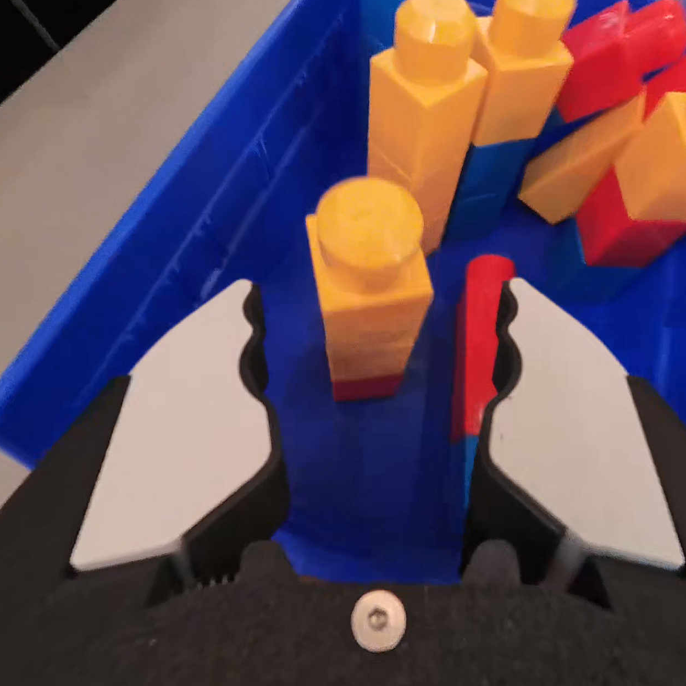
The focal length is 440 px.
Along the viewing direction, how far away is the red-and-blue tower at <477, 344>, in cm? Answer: Roughly 20.1 cm from the viewpoint.
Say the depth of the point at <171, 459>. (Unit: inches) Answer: 3.0 in or so.
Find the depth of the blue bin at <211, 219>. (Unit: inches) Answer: 7.2 in from the camera.
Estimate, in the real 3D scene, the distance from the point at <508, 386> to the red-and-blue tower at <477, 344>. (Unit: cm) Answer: Straight line: 11.2 cm.
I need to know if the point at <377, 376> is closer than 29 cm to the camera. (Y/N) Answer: Y.
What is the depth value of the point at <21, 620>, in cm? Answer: That's 5.9 cm.
